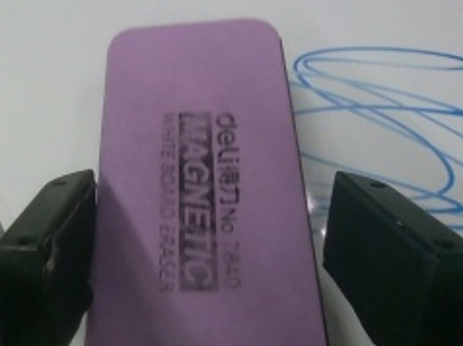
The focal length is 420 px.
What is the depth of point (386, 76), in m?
0.144
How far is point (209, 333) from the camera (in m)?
0.077
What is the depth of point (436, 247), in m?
0.063
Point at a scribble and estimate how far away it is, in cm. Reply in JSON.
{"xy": [407, 117], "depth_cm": 13.7}
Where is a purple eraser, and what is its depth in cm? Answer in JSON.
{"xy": [207, 335], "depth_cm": 7.7}
